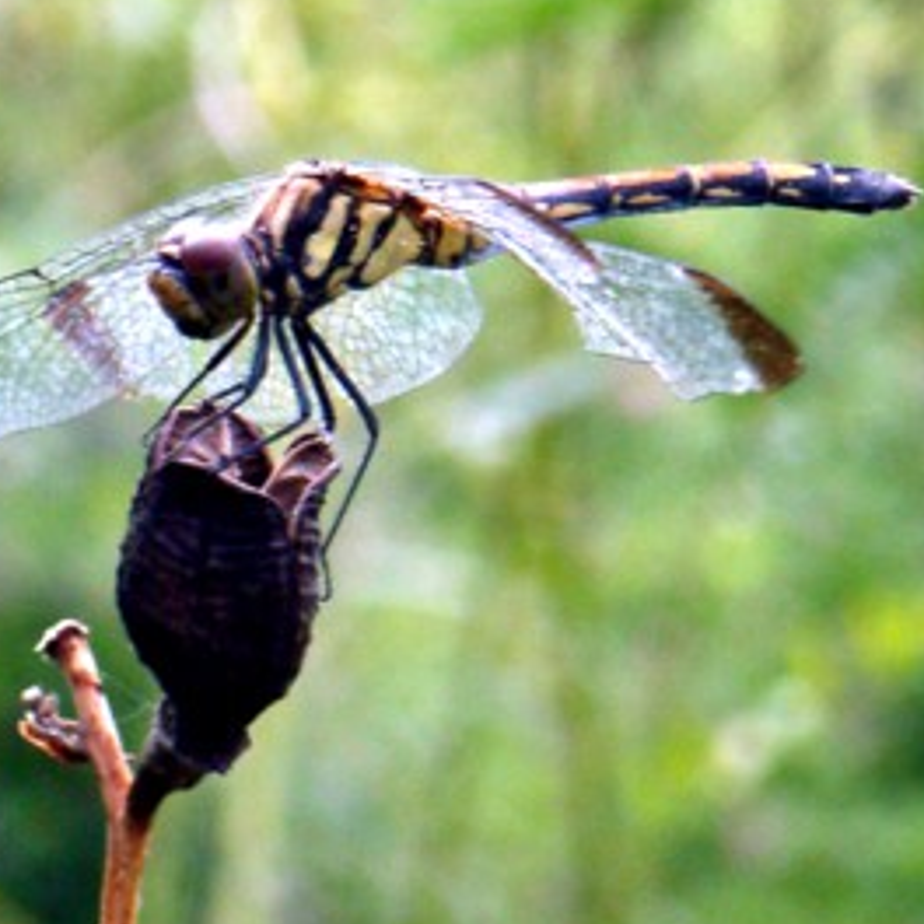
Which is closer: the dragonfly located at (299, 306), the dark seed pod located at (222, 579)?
dark seed pod
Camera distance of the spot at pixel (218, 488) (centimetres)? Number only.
16.9
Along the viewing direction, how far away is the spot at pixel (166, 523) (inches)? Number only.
6.6
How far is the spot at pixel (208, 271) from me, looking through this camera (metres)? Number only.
0.179
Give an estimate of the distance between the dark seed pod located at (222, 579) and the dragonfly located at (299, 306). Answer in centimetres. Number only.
3.0
